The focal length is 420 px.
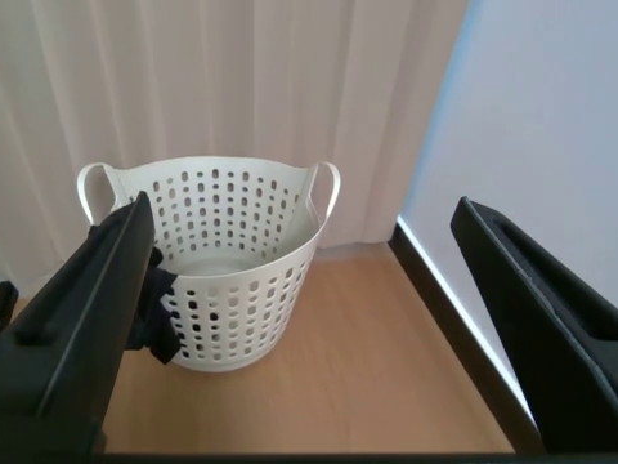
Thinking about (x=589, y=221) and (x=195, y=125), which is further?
(x=195, y=125)

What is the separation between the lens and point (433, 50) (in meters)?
0.837

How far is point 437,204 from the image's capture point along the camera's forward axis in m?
0.995

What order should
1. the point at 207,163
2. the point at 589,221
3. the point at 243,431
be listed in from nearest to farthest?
the point at 589,221, the point at 243,431, the point at 207,163

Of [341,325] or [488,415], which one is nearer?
[488,415]

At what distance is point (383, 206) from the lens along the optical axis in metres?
1.099

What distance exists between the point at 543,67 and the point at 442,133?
270 millimetres

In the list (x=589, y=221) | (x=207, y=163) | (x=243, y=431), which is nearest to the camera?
(x=589, y=221)

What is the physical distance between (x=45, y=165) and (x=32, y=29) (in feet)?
0.927

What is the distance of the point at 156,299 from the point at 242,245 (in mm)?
427

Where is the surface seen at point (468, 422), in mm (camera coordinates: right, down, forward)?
(308, 369, 837)

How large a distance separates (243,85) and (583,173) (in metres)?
0.583

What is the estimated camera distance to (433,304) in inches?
40.35

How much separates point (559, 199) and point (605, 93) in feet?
0.534

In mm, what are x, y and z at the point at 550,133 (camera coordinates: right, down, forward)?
(378, -155, 688)

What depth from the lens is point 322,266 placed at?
112.5 cm

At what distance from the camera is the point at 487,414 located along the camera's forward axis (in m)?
0.854

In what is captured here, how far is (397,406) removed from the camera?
0.847 meters

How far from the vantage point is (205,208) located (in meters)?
0.972

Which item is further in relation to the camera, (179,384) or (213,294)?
(179,384)

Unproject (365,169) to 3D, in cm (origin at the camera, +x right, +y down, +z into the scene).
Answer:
(13.2, -14.7, 100.5)

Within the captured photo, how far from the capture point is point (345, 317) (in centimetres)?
100.4

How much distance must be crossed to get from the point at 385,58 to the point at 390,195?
35.3 cm
